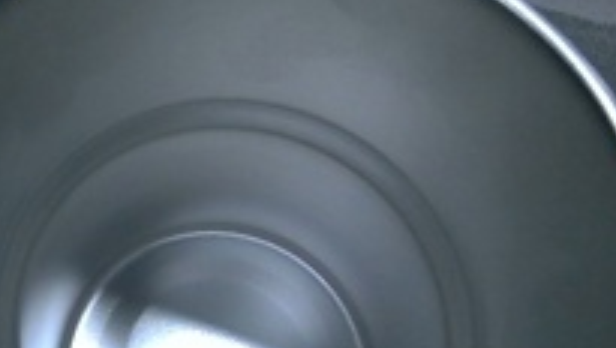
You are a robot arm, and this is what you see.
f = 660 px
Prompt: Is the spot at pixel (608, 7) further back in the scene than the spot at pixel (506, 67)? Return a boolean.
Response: True

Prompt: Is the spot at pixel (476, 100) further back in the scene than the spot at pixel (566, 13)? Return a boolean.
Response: False

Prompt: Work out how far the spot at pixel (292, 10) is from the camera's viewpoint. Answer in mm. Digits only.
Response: 82

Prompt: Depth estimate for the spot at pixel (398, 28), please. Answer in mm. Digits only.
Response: 81

